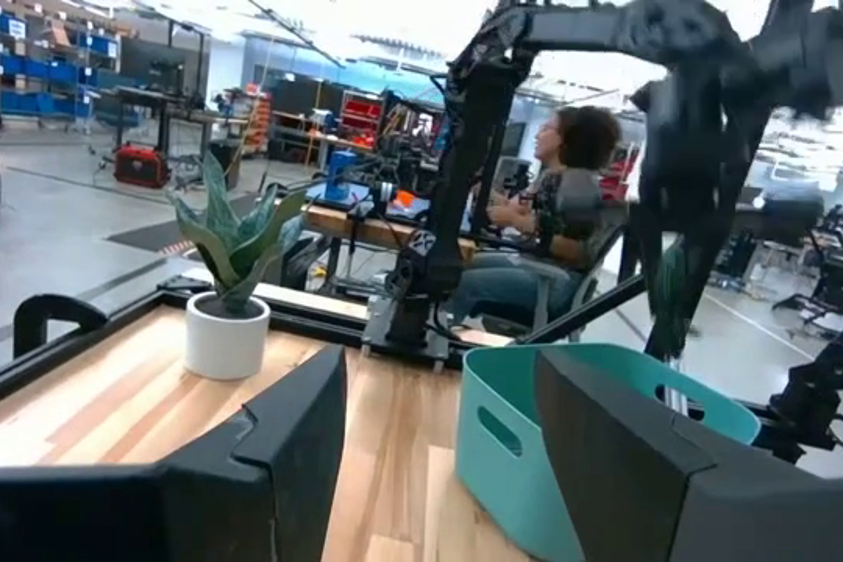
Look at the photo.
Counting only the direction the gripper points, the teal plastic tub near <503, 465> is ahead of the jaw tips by 26 cm.
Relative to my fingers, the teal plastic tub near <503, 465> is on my right.
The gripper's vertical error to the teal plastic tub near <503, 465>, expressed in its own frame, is 24 cm down.
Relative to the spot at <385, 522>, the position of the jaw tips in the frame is higher.
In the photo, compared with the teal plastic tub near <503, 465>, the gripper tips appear higher.
